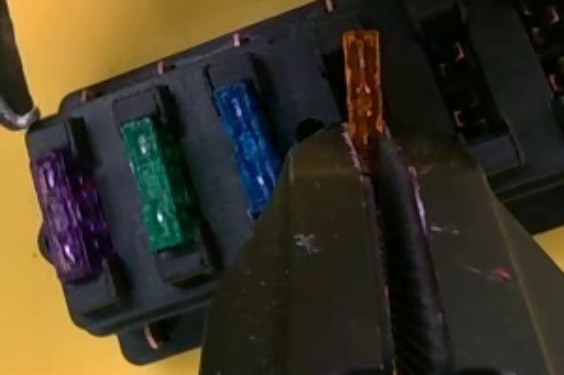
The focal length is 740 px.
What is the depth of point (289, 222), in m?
0.07
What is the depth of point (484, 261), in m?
0.07
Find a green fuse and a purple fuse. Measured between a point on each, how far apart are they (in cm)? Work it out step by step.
Green fuse: at (169, 201), depth ≈ 11.2 cm
Purple fuse: at (72, 224), depth ≈ 11.4 cm
Gap across the image ≈ 1.6 cm
Depth gap = 11.4 - 11.2 = 0.2 cm
Total distance = √(gap across the image² + depth gap²) = √(1.6² + 0.2²) = 1.6 cm
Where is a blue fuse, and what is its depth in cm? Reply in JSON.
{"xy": [238, 107], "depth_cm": 11.3}
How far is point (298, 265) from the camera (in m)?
0.07
